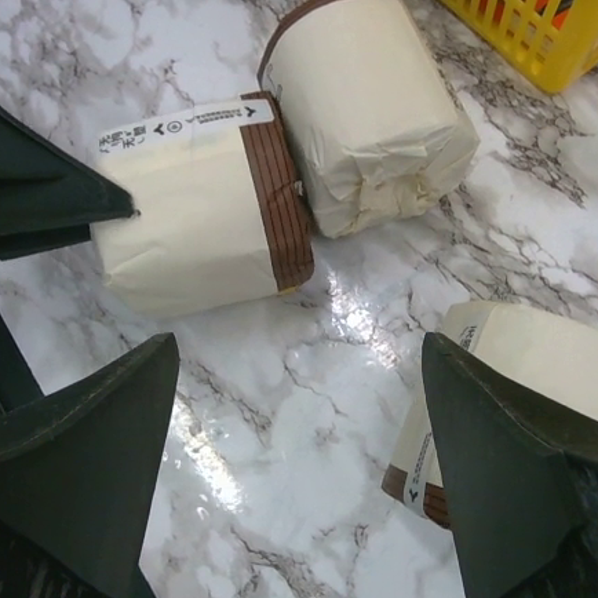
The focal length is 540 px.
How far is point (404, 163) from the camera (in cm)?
29.3
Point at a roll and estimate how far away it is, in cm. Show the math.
Position in the image: (215, 234)
Endpoints: (94, 236), (299, 184)
Size in the image = √((299 − 94)² + (236 − 184)²) = 211 px
Physical size ≈ 11.2 cm
Distance = focal length × physical size ÷ size in the image = 540 × 11.2 ÷ 211 = 28.7 cm
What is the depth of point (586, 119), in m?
0.39
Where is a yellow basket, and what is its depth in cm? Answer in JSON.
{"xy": [565, 3], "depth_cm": 33.3}
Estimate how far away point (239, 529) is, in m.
0.34
